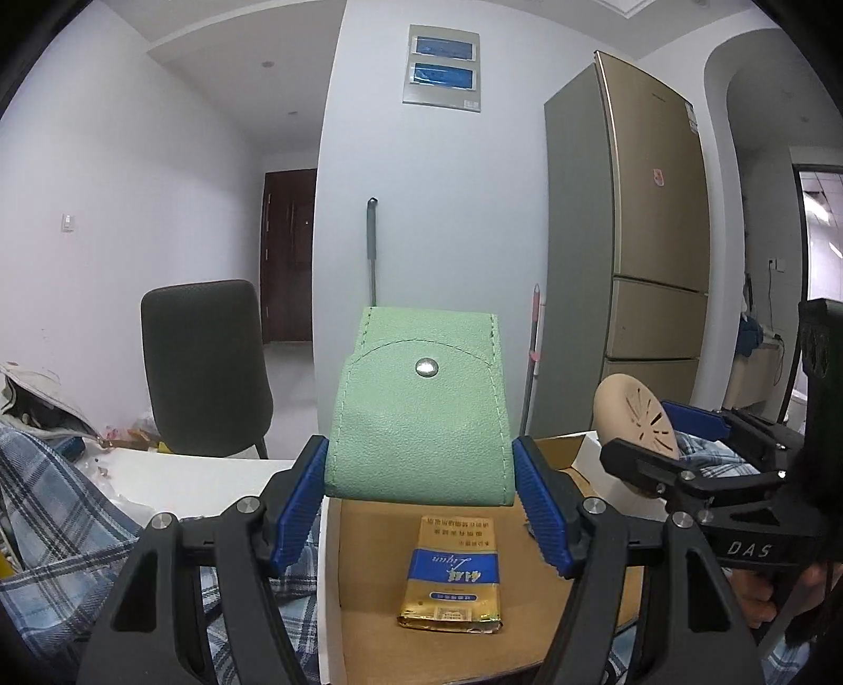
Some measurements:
How wide is the green snap pouch seen at [420, 429], so I know how far to open the claw, in cm? A rough figure will do. -> ~7 cm
Straight-line distance, the yellow package seen at [452, 593] to the green snap pouch seen at [420, 429], in cm? A rough figure will do. -> ~11 cm
Who's farther from the camera here, the shallow cardboard box seen at [367, 540] or the yellow package seen at [452, 593]? -> The shallow cardboard box
